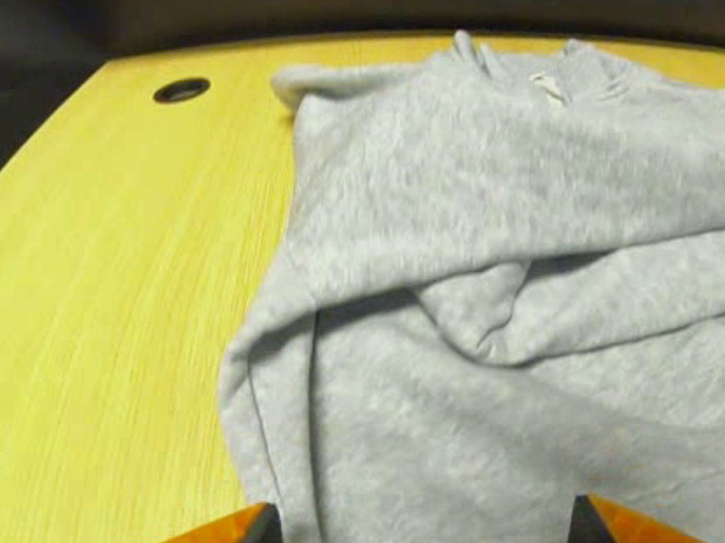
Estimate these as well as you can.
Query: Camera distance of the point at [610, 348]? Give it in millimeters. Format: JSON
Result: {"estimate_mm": 232}
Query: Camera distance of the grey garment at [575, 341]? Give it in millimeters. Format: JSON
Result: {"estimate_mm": 233}
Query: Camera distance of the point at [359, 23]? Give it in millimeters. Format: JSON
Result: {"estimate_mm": 527}
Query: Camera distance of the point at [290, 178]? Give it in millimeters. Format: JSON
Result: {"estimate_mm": 351}
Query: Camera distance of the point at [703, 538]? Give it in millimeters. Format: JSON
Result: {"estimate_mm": 156}
